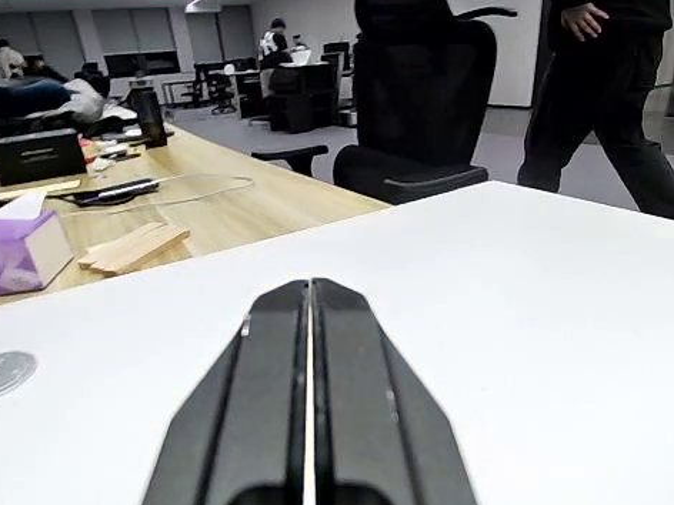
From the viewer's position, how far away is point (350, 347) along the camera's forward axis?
72 mm

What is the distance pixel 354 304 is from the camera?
8.2 cm

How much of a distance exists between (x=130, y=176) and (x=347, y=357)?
3.258 feet

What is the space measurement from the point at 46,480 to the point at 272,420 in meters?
0.231

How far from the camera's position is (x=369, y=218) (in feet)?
1.837

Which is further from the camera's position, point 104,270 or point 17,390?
point 104,270

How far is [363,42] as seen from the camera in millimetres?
1305

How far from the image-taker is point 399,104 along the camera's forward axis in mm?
1258

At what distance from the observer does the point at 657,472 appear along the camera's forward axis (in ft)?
0.683

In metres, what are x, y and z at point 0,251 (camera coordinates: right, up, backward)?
(-0.331, 0.001, -0.407)

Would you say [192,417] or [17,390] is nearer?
[192,417]

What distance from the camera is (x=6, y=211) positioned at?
446 mm

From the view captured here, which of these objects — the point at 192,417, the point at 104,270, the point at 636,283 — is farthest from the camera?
the point at 104,270

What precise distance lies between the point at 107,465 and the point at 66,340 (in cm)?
15.0

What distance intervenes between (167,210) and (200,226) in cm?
11.1

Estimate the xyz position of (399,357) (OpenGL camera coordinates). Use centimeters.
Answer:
(1.0, -1.7, -7.1)

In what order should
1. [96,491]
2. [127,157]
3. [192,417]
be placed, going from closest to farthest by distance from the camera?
[192,417] < [96,491] < [127,157]

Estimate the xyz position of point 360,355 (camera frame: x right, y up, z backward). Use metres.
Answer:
(0.004, -0.017, -0.070)

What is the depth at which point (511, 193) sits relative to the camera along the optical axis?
25.33 inches

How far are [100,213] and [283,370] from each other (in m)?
0.731

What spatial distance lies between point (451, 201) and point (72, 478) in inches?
20.98

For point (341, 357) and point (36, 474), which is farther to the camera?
point (36, 474)

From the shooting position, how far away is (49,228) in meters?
0.465
